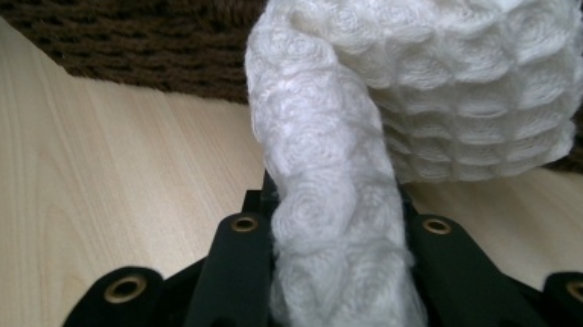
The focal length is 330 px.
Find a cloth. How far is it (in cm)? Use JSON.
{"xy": [423, 79], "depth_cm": 7.5}
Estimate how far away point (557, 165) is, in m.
0.141
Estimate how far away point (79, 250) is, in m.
0.160
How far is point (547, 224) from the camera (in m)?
0.135
